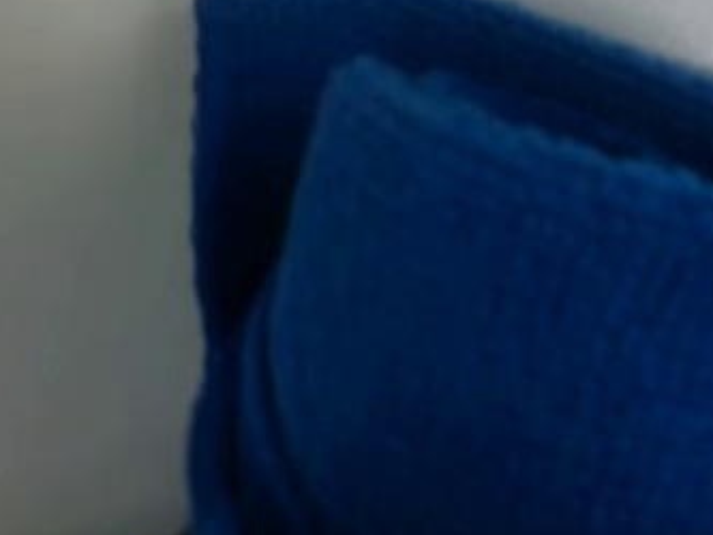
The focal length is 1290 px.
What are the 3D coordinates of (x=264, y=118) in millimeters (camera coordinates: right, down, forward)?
(-8, -14, 119)

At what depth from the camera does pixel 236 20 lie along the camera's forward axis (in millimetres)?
117

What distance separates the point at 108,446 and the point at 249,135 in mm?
44

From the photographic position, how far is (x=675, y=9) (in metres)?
0.13

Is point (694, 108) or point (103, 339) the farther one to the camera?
point (103, 339)

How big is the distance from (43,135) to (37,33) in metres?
0.01

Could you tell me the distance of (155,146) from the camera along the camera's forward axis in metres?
0.14

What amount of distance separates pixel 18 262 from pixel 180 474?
29mm

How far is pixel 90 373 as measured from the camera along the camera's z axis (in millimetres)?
143

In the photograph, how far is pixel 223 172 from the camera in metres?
0.12

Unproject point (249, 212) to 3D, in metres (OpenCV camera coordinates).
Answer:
(-0.010, -0.005, 0.121)

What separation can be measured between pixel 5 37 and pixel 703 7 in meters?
0.07

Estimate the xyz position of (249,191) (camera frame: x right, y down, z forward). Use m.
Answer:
(-0.010, -0.007, 0.121)

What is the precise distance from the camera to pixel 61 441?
0.14 m

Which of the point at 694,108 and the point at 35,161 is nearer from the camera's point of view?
the point at 694,108

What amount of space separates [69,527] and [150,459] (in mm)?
13

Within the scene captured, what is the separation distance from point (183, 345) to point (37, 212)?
2.1 cm

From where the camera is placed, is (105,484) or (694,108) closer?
(694,108)

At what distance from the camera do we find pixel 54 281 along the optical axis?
140 mm

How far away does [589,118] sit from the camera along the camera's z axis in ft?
0.39

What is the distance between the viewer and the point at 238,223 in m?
0.12
